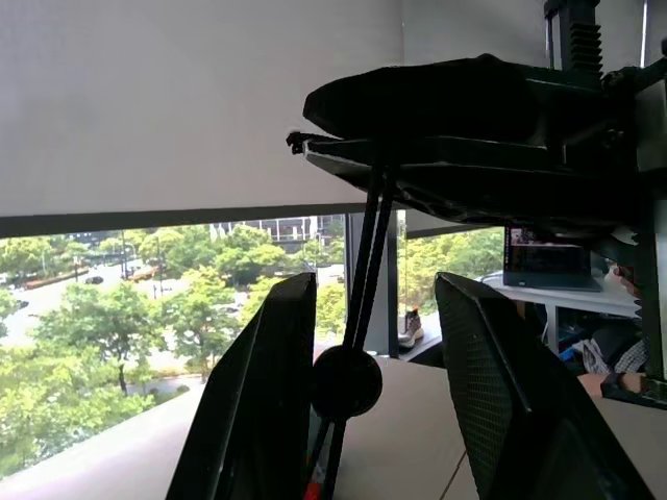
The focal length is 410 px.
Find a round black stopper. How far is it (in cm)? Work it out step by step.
Pixel: (348, 375)
Edges: (345, 418), (349, 348)
Apparent span = √((349 - 345)² + (418 - 348)²) = 70 px
Actual span ≈ 1.6 cm
Depth = focal length · actual span / apparent span = 410 · 1.6 / 70 = 9.4 cm
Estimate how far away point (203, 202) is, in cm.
57.6
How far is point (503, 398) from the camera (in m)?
0.063
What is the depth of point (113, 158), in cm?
48.4
